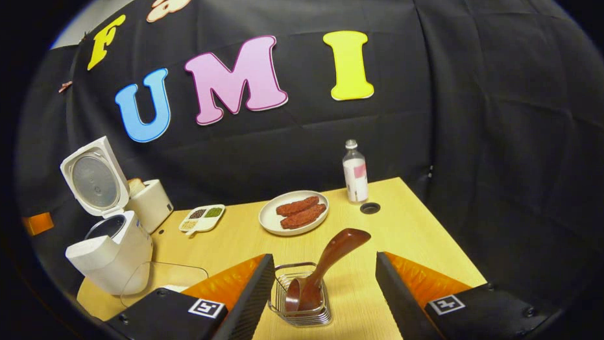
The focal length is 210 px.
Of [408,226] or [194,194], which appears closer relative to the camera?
[408,226]

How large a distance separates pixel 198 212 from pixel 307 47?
0.79m

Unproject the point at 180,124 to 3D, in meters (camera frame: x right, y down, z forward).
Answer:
(-0.486, -0.195, 0.706)

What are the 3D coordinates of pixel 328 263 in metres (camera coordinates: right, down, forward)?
(0.029, 0.125, 0.221)

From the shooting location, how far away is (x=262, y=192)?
0.83 m

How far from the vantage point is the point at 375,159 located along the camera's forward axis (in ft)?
2.63

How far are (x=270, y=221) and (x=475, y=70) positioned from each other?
3.007ft

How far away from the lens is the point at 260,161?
779mm

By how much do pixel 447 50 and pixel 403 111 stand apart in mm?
378

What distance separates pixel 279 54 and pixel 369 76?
1.142 feet

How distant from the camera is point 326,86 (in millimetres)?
690

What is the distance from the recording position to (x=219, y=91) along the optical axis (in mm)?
672

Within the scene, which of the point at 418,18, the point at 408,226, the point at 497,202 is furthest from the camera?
the point at 418,18

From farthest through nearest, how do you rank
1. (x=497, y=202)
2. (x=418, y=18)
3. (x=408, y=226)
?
(x=418, y=18) → (x=497, y=202) → (x=408, y=226)

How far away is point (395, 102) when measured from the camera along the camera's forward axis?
722 millimetres

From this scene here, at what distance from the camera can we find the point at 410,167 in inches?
32.55

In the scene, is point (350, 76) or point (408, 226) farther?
point (350, 76)

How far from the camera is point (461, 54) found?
489 mm

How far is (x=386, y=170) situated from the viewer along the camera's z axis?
823mm

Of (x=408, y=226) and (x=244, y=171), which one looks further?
(x=244, y=171)

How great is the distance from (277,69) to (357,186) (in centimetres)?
52.7

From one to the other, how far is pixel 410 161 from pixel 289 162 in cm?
52.0

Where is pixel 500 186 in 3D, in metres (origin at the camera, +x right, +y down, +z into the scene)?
(0.694, 0.075, 0.479)
